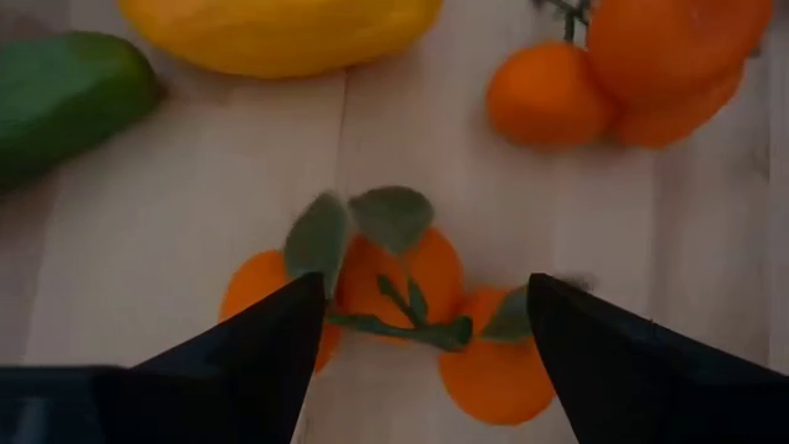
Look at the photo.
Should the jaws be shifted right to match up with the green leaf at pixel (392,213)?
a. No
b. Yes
a
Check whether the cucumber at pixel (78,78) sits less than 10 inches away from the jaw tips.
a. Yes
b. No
a
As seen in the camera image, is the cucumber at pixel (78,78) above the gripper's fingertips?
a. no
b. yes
b
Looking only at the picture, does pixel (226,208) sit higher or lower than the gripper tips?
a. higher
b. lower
a
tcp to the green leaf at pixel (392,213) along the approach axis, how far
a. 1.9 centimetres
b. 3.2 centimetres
b
